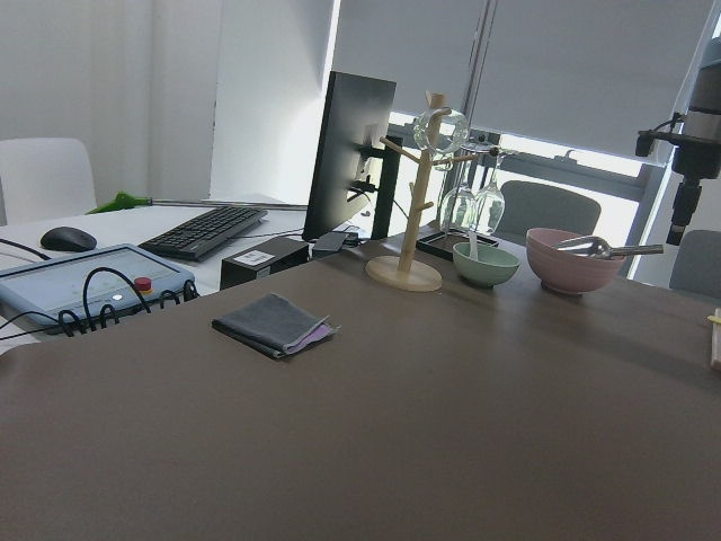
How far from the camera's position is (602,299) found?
1077 mm

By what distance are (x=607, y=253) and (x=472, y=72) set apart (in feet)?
2.230

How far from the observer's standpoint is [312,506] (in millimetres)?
445

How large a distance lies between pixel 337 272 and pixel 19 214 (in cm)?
143.6

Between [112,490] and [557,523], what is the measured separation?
0.386m

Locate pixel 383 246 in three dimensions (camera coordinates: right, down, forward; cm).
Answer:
(5.0, -6.1, 116.4)

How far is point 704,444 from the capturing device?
24.89 inches

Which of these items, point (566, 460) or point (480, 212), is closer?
point (566, 460)

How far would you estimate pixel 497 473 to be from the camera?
20.62 inches

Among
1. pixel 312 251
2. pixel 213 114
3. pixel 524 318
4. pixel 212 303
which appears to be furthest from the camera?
pixel 213 114

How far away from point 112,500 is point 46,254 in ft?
2.651

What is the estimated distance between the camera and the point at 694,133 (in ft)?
2.598

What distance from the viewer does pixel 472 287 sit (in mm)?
1006

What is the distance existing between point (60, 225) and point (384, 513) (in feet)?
3.637

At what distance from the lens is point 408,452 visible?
0.530 metres

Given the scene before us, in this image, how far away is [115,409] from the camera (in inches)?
20.30

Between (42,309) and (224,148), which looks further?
(224,148)

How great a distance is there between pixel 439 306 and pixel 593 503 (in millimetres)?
434

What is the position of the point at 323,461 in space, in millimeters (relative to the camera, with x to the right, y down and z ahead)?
(-35, 178, 498)

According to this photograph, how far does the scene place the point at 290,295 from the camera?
2.738 ft

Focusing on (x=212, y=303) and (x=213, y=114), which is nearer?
(x=212, y=303)

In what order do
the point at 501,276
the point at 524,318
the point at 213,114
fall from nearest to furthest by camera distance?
1. the point at 524,318
2. the point at 501,276
3. the point at 213,114

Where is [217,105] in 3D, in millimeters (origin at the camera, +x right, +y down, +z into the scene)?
(-615, -723, 2252)
